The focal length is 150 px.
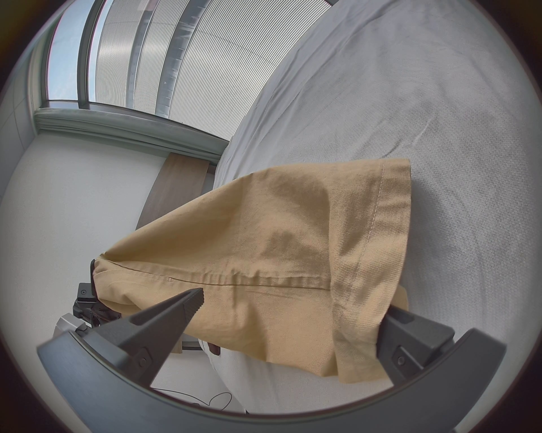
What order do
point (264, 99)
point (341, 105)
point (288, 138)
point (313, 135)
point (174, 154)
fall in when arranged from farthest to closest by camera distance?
point (174, 154) > point (264, 99) > point (288, 138) > point (313, 135) > point (341, 105)

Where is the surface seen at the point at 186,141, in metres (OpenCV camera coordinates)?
(-0.700, -0.622, 1.032)

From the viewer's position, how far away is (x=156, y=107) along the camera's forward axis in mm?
848

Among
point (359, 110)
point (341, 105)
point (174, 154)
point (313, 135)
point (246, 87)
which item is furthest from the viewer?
point (174, 154)

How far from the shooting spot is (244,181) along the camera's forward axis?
0.194 metres

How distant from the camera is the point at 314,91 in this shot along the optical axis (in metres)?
0.245

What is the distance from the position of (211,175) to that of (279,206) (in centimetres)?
128.7

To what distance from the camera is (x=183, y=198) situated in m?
1.029

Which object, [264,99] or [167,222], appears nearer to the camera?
[167,222]

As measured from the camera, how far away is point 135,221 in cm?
80.3

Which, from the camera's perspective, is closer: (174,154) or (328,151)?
(328,151)

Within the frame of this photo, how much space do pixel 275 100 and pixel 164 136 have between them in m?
1.056

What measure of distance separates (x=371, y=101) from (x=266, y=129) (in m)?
0.341

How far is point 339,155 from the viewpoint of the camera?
16.9cm

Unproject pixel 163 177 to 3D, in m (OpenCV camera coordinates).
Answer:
(-0.871, -0.315, 1.010)

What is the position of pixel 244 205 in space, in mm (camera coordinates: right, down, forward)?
(-34, -14, 190)

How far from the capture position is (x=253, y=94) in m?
0.893

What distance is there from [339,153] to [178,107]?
1372mm

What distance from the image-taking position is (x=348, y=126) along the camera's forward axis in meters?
0.160

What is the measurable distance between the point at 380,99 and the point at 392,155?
0.279ft

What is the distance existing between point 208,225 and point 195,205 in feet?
0.109

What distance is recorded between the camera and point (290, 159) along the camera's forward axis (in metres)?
0.265

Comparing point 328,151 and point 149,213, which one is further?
point 149,213
